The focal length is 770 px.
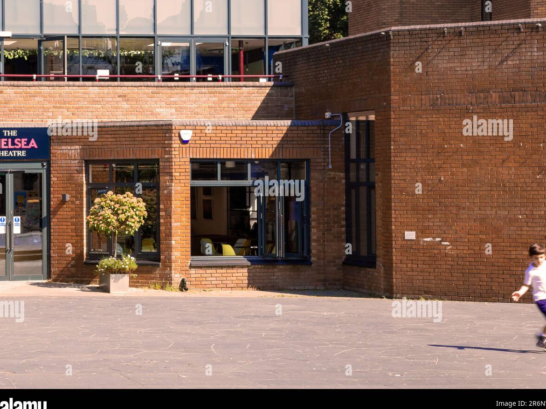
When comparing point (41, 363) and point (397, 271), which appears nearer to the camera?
point (41, 363)

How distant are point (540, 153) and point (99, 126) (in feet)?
33.0

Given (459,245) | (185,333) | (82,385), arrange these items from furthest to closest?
(459,245) > (185,333) > (82,385)

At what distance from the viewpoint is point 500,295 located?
1606cm

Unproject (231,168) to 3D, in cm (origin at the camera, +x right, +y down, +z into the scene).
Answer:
(-99, -86, 1833)

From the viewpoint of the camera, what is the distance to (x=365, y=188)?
1810 centimetres

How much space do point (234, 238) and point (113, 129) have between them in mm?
3882

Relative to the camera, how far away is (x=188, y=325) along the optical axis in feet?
43.0

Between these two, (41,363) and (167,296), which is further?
(167,296)

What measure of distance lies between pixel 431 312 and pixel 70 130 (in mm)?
9653

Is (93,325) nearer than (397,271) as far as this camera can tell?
Yes

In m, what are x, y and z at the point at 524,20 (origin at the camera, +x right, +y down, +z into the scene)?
(5.22, -3.82, 16.02)

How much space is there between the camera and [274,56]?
20.5 meters

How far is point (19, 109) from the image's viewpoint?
64.3 ft

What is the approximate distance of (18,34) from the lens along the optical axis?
79.4ft

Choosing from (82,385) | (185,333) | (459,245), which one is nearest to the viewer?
(82,385)

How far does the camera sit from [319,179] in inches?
729

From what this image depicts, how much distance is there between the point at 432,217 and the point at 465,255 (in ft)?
3.44

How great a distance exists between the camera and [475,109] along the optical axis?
53.3ft

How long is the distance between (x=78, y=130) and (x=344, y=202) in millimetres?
6655

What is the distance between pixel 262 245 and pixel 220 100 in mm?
4184

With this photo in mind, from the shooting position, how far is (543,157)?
15.8 meters

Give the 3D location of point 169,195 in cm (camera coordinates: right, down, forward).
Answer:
(-241, -21, 1793)
